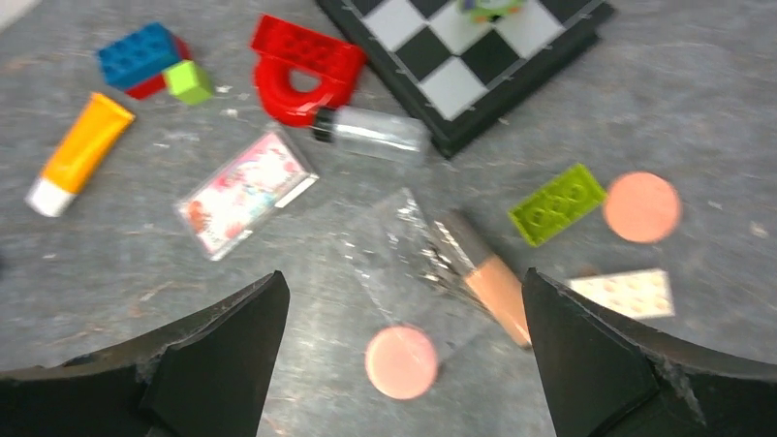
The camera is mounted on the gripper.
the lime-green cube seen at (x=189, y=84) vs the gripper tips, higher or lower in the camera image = higher
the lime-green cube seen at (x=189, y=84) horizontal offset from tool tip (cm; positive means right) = -18.7
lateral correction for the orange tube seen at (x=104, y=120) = left
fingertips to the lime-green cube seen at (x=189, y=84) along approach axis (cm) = 24.3
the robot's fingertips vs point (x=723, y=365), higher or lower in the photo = higher
